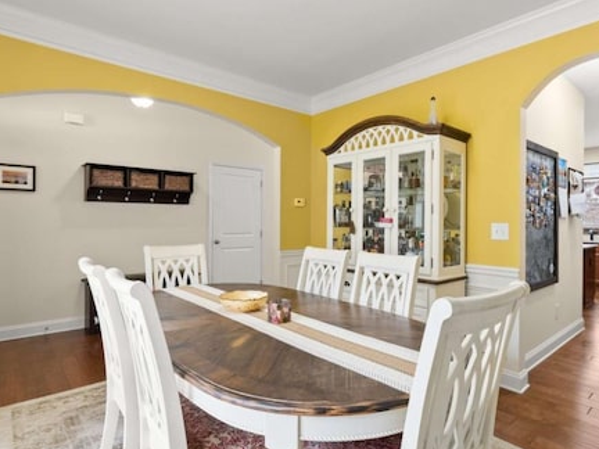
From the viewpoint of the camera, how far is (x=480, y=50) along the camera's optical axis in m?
2.82

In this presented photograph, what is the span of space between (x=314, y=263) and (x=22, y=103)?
3.44 metres

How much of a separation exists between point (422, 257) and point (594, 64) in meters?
2.39

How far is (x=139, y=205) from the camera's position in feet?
15.5

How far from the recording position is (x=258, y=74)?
369 cm

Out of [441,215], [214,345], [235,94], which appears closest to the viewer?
[214,345]

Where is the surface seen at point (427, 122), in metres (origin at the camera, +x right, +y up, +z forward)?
(1.06, 0.83, 3.09)

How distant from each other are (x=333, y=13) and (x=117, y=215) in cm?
332

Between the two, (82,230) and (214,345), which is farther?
(82,230)

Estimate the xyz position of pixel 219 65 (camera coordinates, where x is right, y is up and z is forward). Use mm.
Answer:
(-696, 1416, 3535)

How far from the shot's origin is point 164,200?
4.85m

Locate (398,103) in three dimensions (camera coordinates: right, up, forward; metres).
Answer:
(0.91, 1.10, 3.45)

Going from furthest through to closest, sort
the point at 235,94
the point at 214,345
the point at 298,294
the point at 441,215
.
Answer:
the point at 235,94 → the point at 441,215 → the point at 298,294 → the point at 214,345

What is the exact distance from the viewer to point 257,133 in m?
4.00

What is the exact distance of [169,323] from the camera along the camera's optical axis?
1.80 m

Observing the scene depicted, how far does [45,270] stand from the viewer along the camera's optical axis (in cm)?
423

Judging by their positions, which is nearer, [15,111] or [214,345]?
[214,345]

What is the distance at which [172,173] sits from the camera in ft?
15.8

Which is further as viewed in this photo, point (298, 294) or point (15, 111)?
point (15, 111)

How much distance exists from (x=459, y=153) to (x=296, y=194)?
6.21 feet

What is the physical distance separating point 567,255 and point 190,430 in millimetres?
3903

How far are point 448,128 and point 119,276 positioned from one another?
238cm

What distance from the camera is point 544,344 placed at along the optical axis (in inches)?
125
